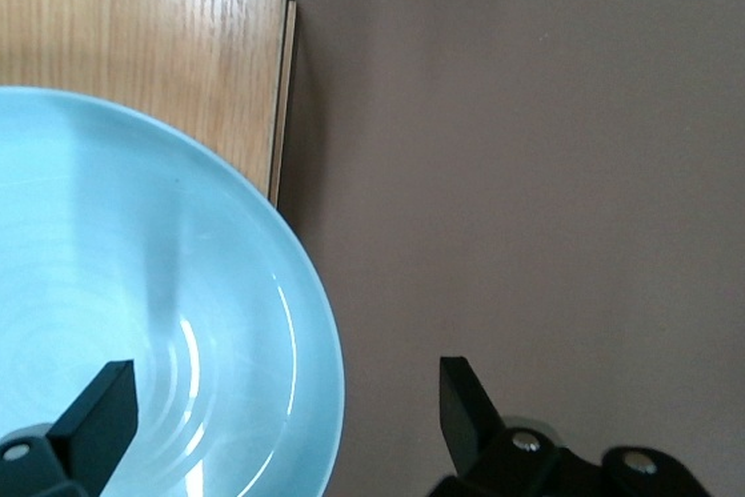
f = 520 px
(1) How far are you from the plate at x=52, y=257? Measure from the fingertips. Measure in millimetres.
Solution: About 81 millimetres.
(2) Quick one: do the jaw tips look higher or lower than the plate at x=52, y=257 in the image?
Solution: Lower.
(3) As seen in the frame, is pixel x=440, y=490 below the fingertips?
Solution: Yes.
